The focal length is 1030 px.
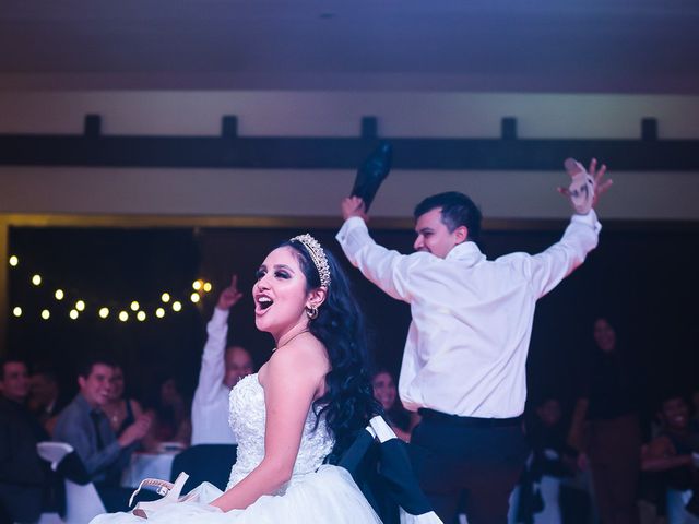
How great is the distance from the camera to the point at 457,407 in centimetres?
353

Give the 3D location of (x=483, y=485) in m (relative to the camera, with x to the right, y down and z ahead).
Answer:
(0.45, 0.76, 3.51)

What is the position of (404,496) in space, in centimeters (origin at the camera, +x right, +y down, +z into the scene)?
(14, 58, 255)

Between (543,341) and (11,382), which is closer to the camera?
(11,382)

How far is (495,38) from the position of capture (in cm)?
543

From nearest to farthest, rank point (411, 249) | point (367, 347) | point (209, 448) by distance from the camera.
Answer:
point (367, 347) → point (209, 448) → point (411, 249)

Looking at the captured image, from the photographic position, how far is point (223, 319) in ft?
17.7

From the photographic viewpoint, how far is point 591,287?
8.01 metres

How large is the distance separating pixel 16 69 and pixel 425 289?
3712mm

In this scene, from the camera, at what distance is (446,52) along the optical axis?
5.73 metres

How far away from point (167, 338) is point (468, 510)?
5047 mm

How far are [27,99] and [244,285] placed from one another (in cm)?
202

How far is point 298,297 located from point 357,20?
2.74m

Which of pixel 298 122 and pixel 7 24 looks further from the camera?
pixel 298 122

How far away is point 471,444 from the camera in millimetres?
3498

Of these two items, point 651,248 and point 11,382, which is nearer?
point 11,382

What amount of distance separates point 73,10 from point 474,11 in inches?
76.7

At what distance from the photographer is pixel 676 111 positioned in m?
7.00

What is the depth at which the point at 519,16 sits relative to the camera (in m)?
5.03

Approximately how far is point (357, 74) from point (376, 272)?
2.76 m

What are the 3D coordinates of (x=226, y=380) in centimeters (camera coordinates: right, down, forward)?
(-71, 69, 600)

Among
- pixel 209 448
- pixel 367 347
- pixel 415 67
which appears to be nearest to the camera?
pixel 367 347

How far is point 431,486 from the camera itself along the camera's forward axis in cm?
348
